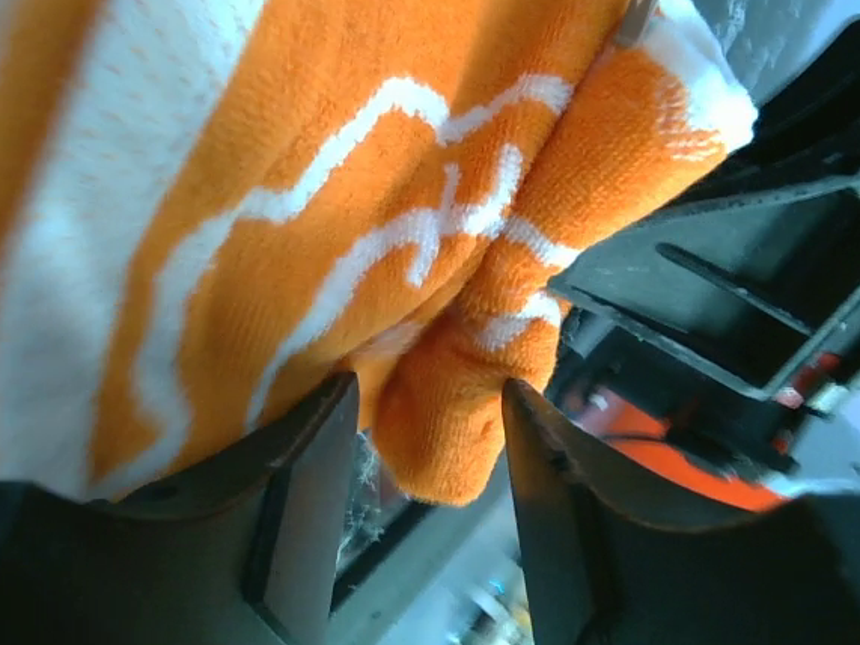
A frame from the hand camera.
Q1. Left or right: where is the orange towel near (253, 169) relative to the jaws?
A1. left

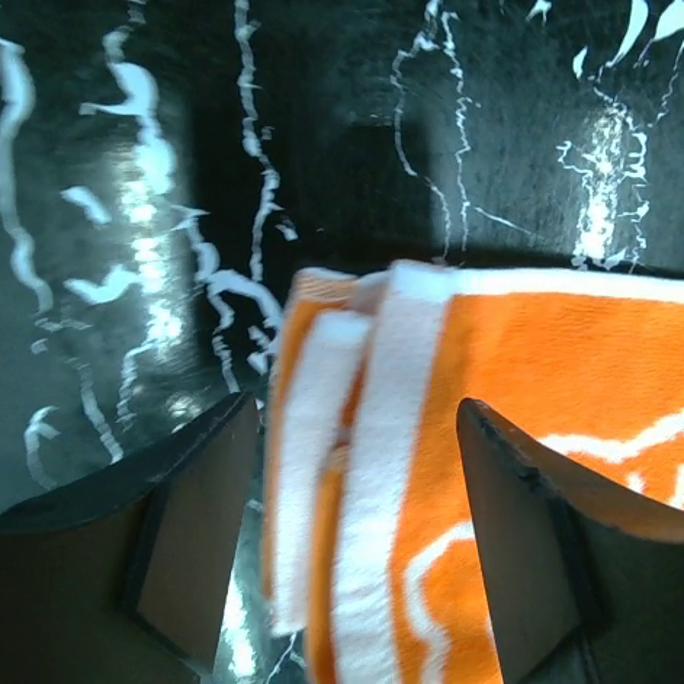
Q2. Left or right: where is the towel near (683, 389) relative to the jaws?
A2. right

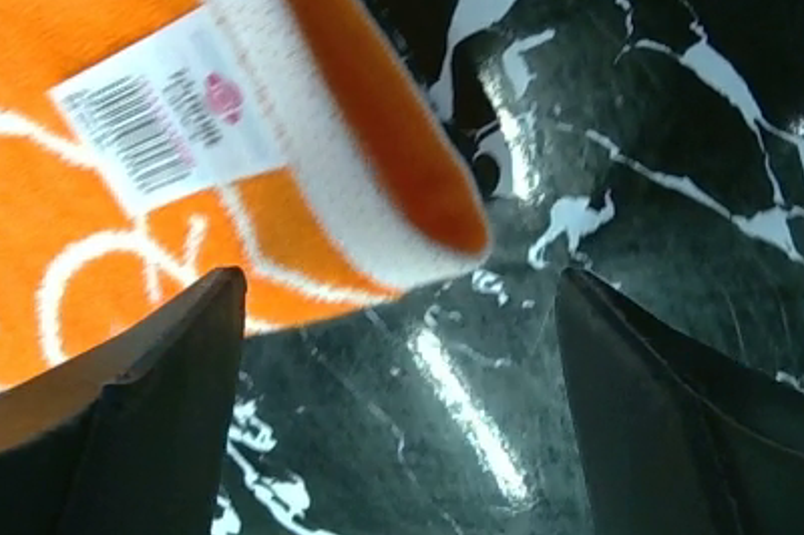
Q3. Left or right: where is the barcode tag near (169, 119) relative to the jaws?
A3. left

